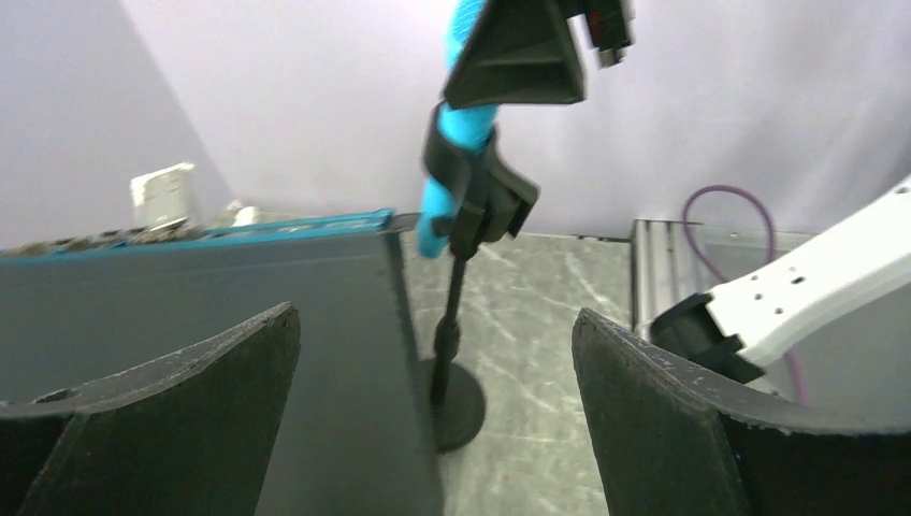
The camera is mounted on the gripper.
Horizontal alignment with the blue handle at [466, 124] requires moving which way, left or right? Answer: right
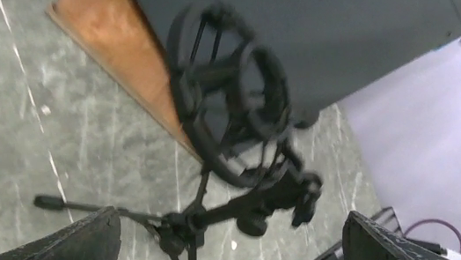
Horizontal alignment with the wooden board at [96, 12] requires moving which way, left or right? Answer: left
